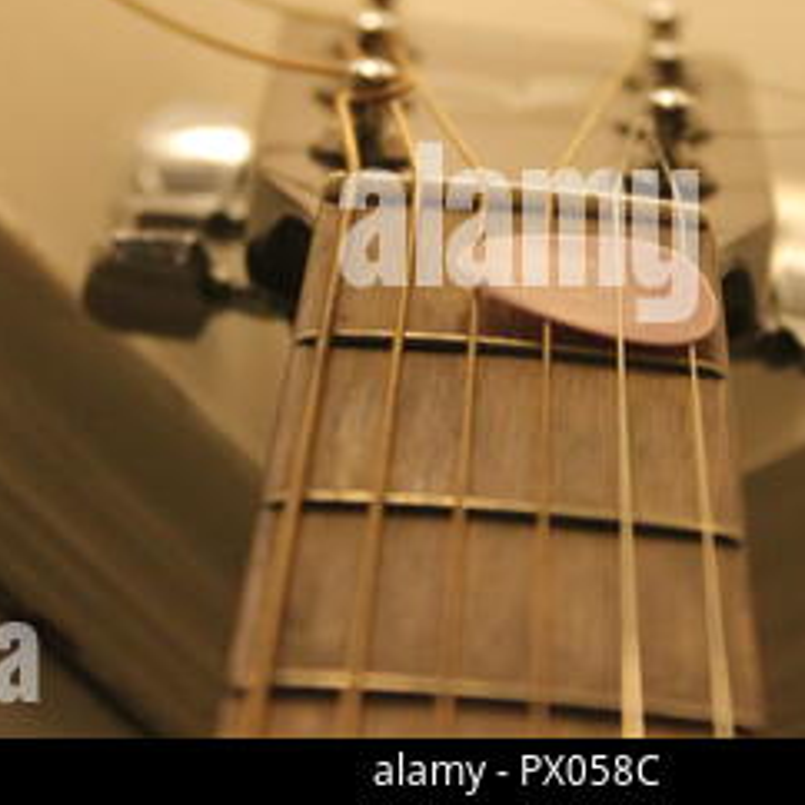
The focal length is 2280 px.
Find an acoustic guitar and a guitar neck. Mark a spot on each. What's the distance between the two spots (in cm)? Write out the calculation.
Acoustic guitar: pixel (487, 394), depth ≈ 24.7 cm
Guitar neck: pixel (490, 523), depth ≈ 23.4 cm
Offset in the image plane ≈ 1.3 cm
Depth offset = 24.7 − 23.4 = 1.3 cm
Total distance = √(offset in the image plane² + depth offset²) = √(1.3² + 1.3²) = 1.8 cm
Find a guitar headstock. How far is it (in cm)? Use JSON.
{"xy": [503, 124], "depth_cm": 32.8}
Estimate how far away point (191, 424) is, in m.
0.321
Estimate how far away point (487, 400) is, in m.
0.246
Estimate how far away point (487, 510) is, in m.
0.234
